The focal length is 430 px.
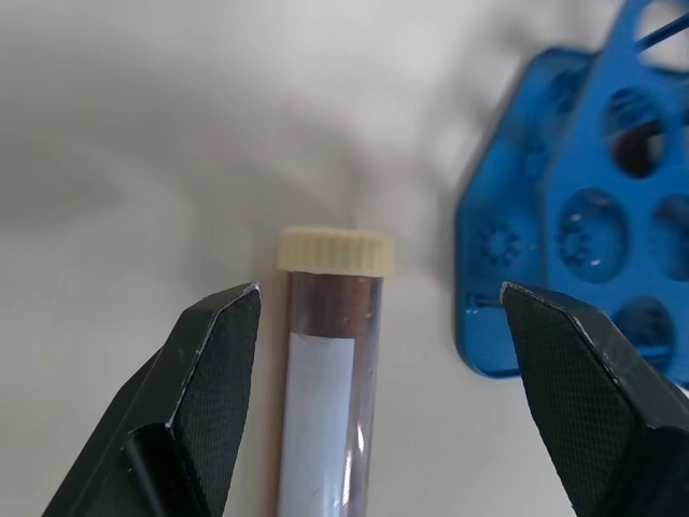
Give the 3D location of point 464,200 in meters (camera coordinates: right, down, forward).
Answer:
(0.046, -0.023, 0.162)

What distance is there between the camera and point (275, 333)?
14.2 cm

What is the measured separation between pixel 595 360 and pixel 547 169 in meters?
0.079

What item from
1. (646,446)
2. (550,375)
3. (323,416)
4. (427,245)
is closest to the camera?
(646,446)

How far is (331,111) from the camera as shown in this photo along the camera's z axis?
0.148 meters

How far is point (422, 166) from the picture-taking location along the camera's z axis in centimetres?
16.2

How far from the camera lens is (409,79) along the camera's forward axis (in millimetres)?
161

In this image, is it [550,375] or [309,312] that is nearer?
[550,375]

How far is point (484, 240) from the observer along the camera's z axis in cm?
16.0

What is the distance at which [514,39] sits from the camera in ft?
0.583

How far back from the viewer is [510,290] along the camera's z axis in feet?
0.331

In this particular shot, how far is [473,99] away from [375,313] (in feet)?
0.325

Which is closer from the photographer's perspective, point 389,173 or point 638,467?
point 638,467

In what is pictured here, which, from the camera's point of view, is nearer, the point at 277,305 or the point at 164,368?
the point at 164,368

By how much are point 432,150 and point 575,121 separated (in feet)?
0.167

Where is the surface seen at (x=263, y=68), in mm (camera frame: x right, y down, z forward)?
(-27, -64, 139)

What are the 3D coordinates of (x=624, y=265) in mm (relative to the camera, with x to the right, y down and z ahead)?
(96, 2, 143)

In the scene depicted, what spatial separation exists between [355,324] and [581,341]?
70 millimetres

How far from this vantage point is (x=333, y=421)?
12.8 centimetres

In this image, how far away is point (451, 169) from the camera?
166mm

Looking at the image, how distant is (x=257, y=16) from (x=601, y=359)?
0.458 ft

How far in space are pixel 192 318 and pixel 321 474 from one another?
7.9cm

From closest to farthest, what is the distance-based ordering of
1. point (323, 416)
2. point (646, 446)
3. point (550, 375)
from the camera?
point (646, 446) → point (550, 375) → point (323, 416)
